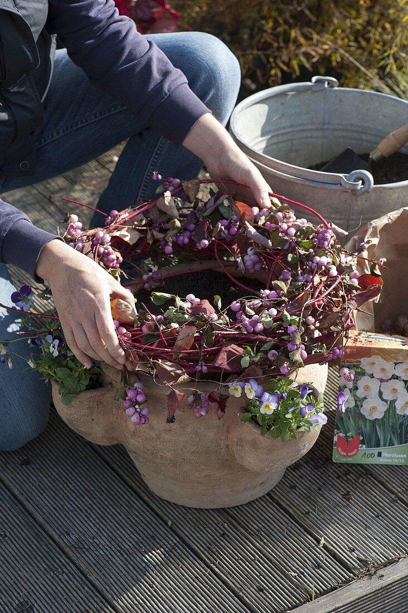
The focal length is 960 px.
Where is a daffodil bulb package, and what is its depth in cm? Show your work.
Location: (372, 400)
Edge pixels: (369, 463), (376, 335)
Apparent span = √((376 - 369)² + (463 - 335)²) = 128 px
True span ≈ 19.4 cm
Depth = focal length × true span / apparent span = 960 × 19.4 / 128 = 145.5 cm
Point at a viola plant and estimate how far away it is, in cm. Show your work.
Location: (281, 407)
Edge pixels: (230, 392), (326, 419)
Apparent span = √((326 - 230)² + (419 - 392)²) = 100 px
True span ≈ 12.5 cm
Depth = focal length × true span / apparent span = 960 × 12.5 / 100 = 120.0 cm
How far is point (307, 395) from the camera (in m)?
1.236
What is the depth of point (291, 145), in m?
1.778
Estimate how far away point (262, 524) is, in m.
1.399
